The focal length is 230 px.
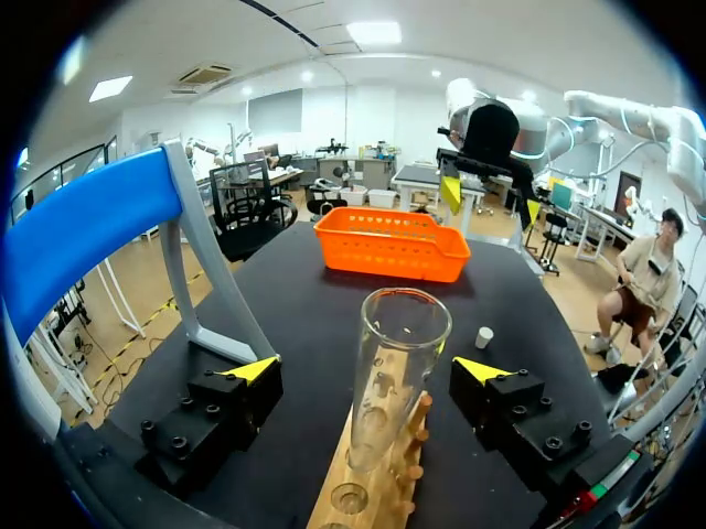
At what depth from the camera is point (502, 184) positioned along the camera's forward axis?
4.323 m

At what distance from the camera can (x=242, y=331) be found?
22.4 centimetres

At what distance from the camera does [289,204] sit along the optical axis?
1437 millimetres

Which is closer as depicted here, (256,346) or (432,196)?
(256,346)

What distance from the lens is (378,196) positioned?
3.440m

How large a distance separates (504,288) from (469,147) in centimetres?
30.2

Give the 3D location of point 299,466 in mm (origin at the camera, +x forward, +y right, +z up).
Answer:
(162, -61, -184)

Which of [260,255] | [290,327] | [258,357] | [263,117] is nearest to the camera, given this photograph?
[258,357]

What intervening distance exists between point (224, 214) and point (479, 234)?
2.864 meters

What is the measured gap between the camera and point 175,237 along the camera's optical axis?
19.1 centimetres

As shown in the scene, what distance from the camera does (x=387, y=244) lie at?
0.401m

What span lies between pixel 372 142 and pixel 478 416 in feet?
17.288

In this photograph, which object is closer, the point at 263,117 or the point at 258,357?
the point at 258,357

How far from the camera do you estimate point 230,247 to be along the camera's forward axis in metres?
1.251

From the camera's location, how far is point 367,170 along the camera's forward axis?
11.439 ft

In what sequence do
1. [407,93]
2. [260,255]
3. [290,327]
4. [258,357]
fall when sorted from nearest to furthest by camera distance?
[258,357]
[290,327]
[260,255]
[407,93]

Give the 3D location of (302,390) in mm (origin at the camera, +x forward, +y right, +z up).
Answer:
(241, -70, -134)

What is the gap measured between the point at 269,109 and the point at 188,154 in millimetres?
3867

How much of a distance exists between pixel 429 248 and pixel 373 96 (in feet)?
16.945

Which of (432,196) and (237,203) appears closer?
(237,203)

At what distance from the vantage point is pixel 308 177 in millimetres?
4856

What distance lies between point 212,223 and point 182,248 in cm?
187.7

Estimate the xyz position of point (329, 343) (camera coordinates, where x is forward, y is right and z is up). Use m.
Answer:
(0.306, -0.046, -0.093)
